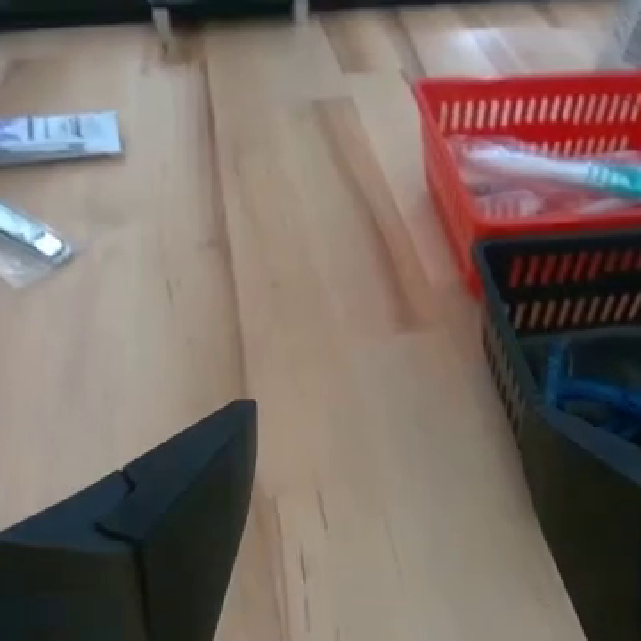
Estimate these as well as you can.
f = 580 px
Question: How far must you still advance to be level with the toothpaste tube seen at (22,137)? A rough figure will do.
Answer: 24 cm.

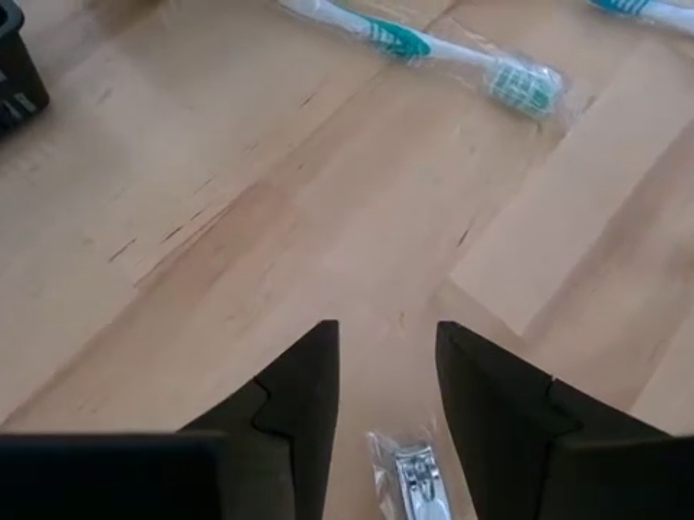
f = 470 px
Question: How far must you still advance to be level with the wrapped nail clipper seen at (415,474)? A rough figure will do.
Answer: 4 cm.

